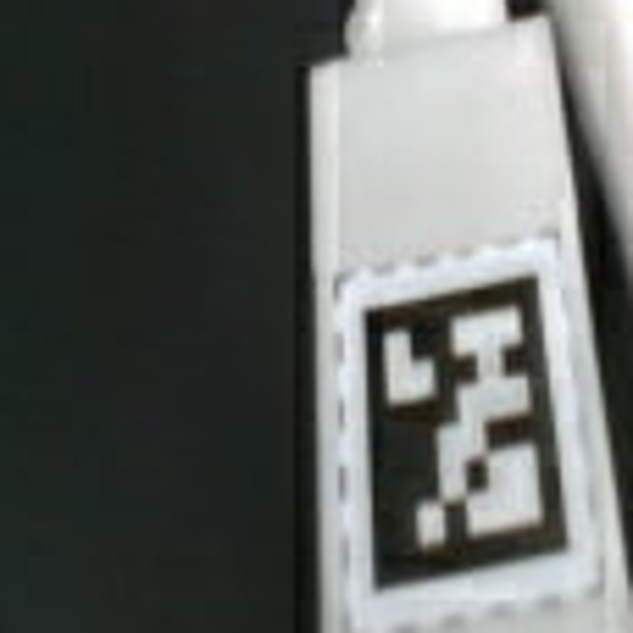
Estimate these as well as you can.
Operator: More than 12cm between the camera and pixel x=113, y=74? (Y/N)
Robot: Y
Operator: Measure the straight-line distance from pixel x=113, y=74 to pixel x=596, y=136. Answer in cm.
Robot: 11.5cm
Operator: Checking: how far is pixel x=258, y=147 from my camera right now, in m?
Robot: 0.211m
